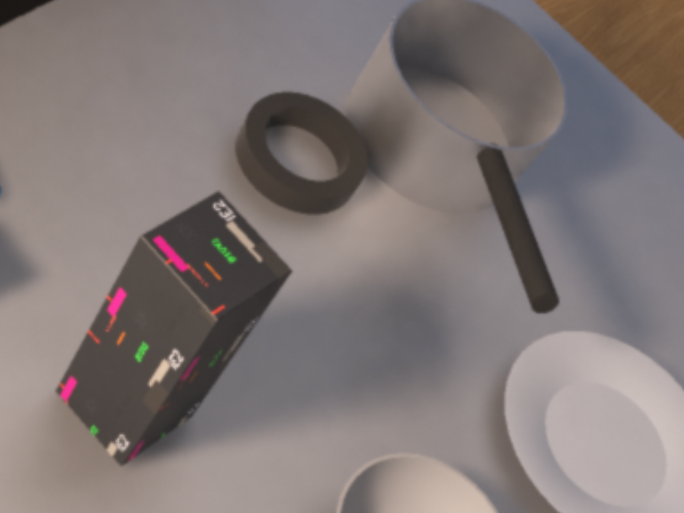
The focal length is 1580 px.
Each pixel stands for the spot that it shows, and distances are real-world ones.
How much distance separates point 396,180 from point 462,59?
0.162 meters

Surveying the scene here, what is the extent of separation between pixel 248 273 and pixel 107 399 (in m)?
0.157

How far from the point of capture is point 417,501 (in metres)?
1.164

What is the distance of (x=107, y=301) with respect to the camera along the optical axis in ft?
3.339

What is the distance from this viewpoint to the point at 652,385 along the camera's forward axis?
4.375 ft

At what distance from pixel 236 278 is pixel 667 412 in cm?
49.9

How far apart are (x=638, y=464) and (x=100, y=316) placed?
49.1 centimetres

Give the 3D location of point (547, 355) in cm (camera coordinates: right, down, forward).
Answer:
(16.9, 8.1, 130.2)

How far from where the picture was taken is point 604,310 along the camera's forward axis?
54.25 inches

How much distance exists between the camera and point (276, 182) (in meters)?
1.274

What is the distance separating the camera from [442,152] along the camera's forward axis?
1.305m

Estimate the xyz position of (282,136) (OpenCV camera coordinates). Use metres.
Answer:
(-0.050, -0.102, 1.338)

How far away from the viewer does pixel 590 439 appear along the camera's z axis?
1.281 meters

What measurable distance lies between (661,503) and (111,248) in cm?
48.2

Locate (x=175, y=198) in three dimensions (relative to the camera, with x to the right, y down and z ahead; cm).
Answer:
(-13.2, -4.6, 125.0)

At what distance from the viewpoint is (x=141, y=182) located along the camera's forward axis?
4.086 feet

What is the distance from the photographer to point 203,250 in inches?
38.54
